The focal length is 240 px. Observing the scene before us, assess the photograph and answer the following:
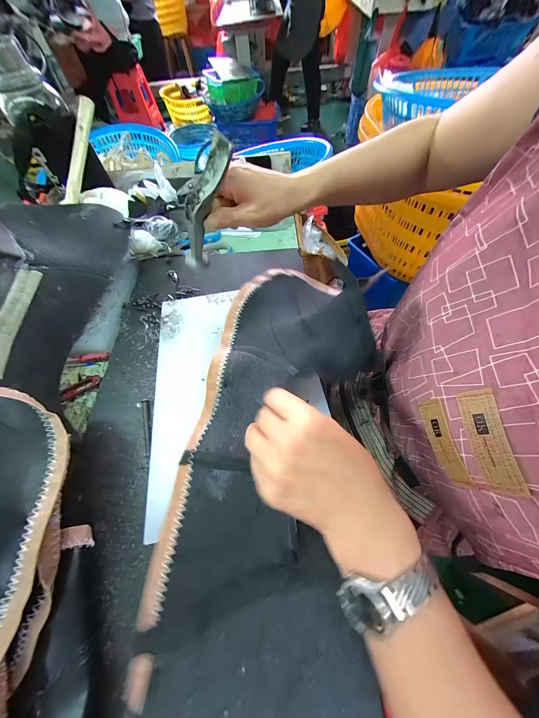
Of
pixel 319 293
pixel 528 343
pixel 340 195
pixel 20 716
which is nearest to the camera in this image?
pixel 528 343

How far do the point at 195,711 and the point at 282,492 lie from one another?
20.1cm

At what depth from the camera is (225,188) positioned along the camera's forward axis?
24.9 cm

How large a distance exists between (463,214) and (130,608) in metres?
0.452

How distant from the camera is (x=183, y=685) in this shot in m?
0.188

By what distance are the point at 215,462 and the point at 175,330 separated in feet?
0.650

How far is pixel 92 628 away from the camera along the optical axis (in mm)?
205

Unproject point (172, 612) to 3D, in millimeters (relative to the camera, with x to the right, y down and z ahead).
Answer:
(-80, 208, 196)

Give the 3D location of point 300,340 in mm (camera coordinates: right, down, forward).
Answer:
(36, -21, 274)

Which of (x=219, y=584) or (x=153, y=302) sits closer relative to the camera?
(x=219, y=584)

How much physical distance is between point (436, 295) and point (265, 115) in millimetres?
2325

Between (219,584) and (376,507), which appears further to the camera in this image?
(219,584)

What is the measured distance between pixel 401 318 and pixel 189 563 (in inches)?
11.52

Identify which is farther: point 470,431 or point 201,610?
point 201,610

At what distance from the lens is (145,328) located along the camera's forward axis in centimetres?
37.5

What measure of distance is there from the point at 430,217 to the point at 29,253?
31.50 inches

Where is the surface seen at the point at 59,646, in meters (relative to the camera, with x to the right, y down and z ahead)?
(-0.173, 0.237, 0.196)

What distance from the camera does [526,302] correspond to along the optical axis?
5.62 inches

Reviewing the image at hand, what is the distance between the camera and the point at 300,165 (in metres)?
0.935

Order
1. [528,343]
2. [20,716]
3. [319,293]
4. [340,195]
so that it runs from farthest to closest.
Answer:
[319,293], [340,195], [20,716], [528,343]

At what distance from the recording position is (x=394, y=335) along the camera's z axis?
0.803 feet

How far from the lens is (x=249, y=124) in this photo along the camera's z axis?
73.92 inches

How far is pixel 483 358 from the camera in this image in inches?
6.14
